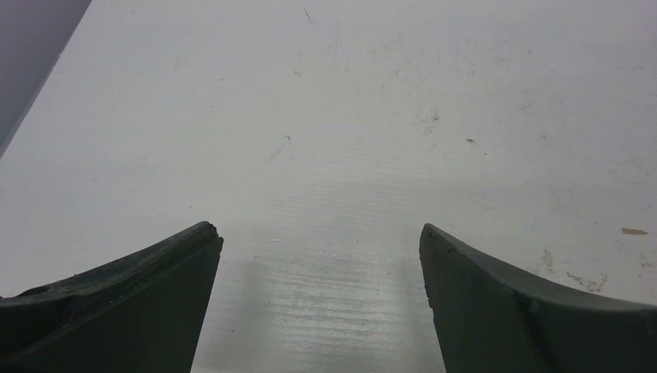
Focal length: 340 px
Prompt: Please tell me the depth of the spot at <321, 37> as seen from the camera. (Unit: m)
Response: Maybe 0.259m.

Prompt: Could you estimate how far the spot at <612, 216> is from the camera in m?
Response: The depth is 0.187m.

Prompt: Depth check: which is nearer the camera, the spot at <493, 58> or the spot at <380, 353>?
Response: It's the spot at <380, 353>.

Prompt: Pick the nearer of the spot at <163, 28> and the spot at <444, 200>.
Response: That would be the spot at <444, 200>.

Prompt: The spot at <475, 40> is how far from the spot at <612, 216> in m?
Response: 0.149m

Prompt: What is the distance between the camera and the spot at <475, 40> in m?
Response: Maybe 0.252m.

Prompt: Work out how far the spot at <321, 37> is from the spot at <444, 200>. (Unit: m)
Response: roughly 0.156m

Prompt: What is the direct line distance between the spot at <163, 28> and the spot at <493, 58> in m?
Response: It comes to 0.255m.

